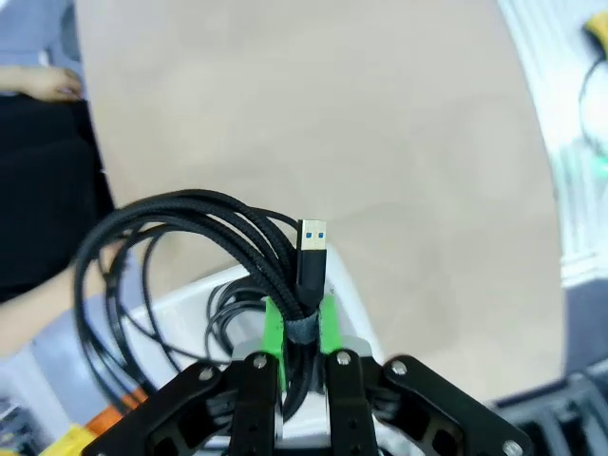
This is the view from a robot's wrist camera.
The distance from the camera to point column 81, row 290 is 15.0 centimeters.
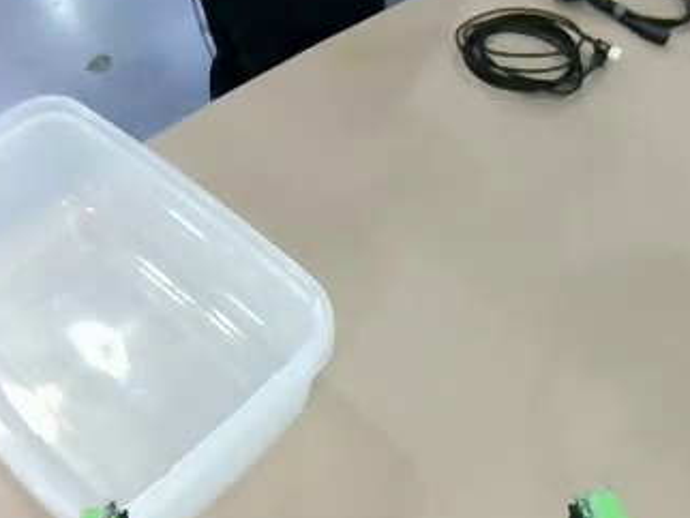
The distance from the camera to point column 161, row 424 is 53.2 centimeters.
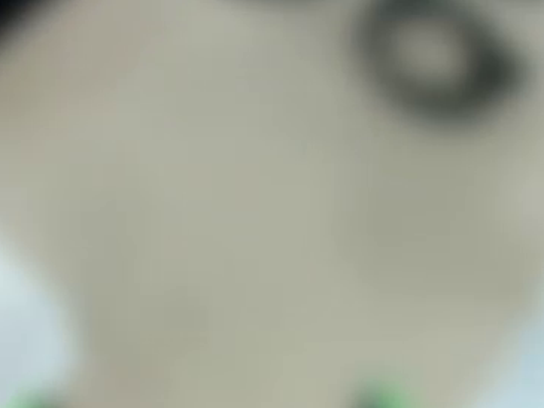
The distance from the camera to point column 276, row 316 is 43.5 centimeters.
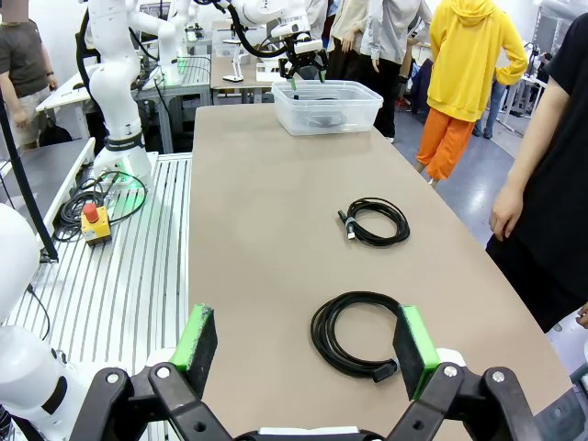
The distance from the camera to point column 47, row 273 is 67.7 centimeters.
